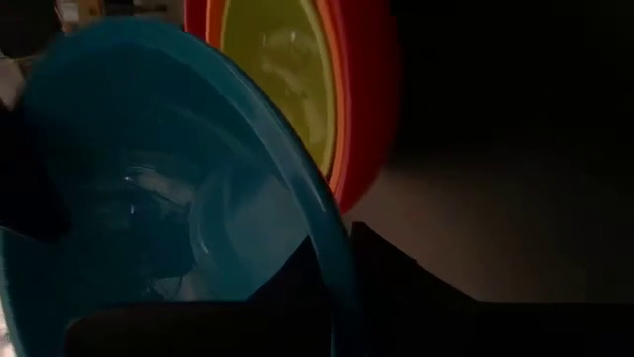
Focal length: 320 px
distance from the surface at (80,40) to the surface at (28,282), in millimetres? Approx. 111 millimetres
distance from camera to the surface at (80,40), in millimetres? Approx. 102 millimetres
Estimate depth: the surface at (188,293). Use millimetres. Approx. 153 millimetres
I'm wondering how far the surface at (440,257) is from the surface at (139,296). Use millimetres. Approx. 230 millimetres
Give me the range from the camera to the surface at (440,257). Use millimetres. Approx. 279 millimetres
Which one is deeper in the image, the surface at (181,310) or the surface at (28,282)? The surface at (28,282)
